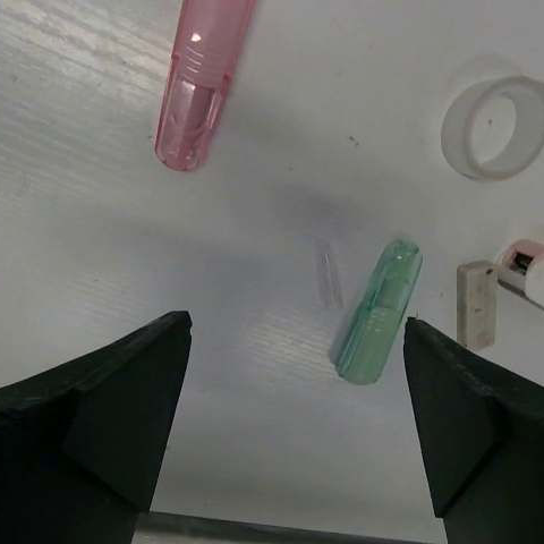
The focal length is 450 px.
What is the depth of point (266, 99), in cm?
20.1
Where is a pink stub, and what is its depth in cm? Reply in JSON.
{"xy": [212, 25], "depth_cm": 17.5}
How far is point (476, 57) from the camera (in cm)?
22.0
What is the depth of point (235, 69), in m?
0.193
